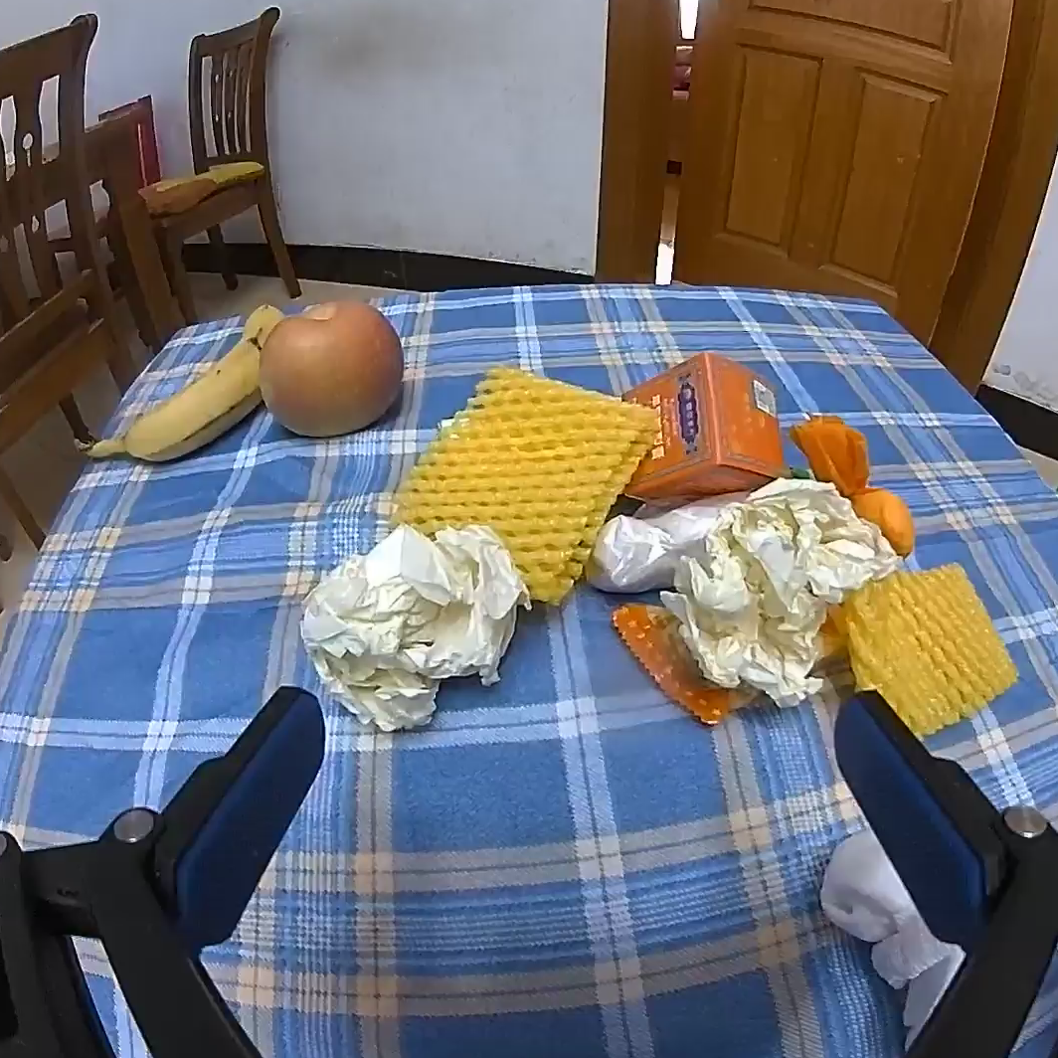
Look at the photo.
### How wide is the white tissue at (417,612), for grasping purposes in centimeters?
about 4.5cm

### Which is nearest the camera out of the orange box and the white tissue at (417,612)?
the white tissue

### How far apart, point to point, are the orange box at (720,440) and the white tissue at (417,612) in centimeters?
about 11.5cm

